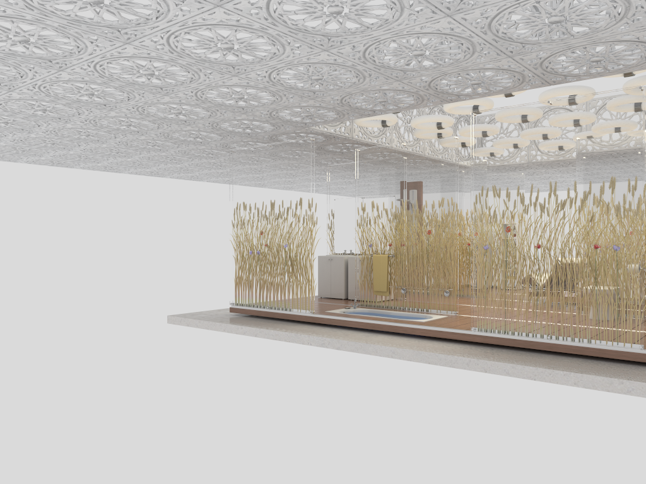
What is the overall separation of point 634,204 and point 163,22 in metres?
4.69

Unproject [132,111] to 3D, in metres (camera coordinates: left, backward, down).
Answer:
(2.52, -7.40, -1.72)

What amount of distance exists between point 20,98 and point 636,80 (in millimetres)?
7506

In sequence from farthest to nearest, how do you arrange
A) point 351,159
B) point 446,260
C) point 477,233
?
1. point 351,159
2. point 446,260
3. point 477,233

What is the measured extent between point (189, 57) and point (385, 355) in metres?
3.90

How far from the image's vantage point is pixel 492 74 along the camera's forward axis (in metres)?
5.78

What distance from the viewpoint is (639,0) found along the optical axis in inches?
157

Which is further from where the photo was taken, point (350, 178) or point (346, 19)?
point (350, 178)

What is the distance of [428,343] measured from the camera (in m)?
6.80

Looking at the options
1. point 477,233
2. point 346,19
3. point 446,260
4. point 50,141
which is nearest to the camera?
point 346,19

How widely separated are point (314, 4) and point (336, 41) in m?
0.82

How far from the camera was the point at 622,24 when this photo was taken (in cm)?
445

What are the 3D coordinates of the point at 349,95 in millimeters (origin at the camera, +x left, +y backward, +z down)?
(-315, -6582, -1726)

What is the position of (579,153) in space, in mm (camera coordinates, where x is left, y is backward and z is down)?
(-2689, -5866, -929)

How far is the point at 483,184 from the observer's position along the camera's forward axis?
6.54 meters

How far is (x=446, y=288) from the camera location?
821 centimetres

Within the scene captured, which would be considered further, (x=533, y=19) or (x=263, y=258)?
(x=263, y=258)

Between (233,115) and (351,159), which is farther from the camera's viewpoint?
(351,159)

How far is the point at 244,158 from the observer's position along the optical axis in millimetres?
9138

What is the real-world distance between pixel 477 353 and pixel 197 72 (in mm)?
4219

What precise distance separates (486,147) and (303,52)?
2596mm

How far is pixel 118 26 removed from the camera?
4.47m

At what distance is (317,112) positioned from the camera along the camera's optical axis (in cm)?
746
